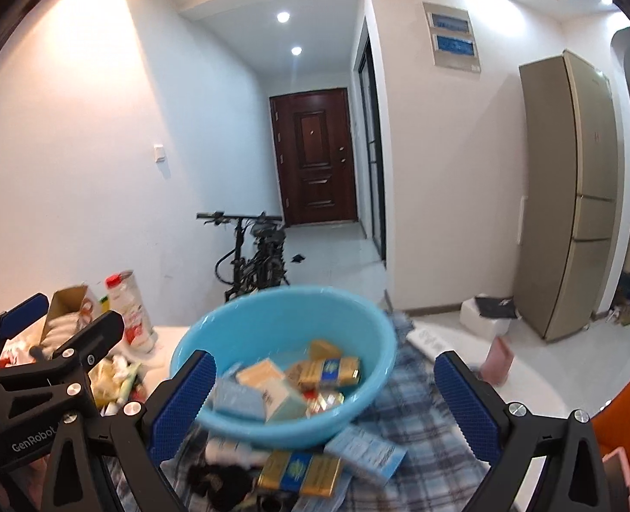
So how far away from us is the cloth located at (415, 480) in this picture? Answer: That's 0.210 m.
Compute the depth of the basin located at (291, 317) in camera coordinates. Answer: The camera is 0.458 m from the basin located at (291, 317).
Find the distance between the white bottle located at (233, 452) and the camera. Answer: Roughly 0.245 m.
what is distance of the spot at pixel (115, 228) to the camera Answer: Around 0.890 m.
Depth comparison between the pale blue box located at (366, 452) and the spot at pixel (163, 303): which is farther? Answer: The spot at pixel (163, 303) is deeper.
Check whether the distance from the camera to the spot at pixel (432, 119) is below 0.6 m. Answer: No
